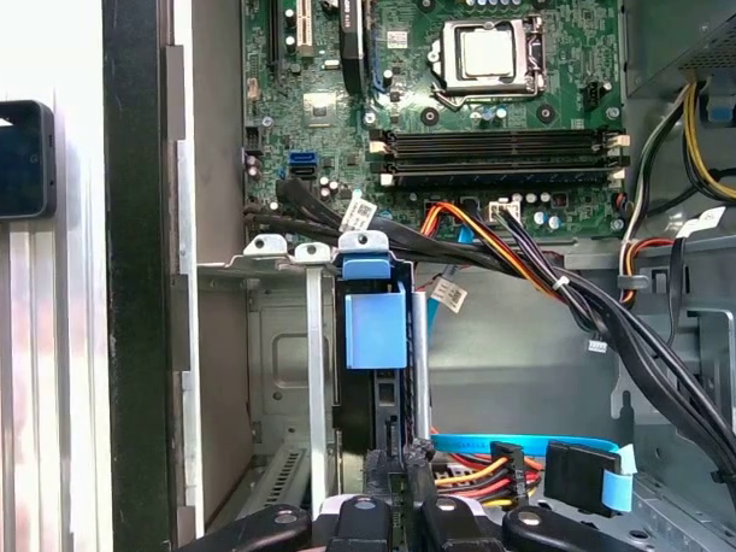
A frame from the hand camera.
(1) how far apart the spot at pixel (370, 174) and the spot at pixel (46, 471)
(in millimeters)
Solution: 302 mm
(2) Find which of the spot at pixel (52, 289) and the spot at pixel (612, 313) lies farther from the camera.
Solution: the spot at pixel (52, 289)
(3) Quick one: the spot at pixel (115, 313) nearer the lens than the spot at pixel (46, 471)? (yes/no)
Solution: yes
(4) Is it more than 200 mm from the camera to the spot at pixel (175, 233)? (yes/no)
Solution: no
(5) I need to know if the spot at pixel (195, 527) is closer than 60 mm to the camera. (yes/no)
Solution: no
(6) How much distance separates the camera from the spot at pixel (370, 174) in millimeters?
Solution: 308 mm
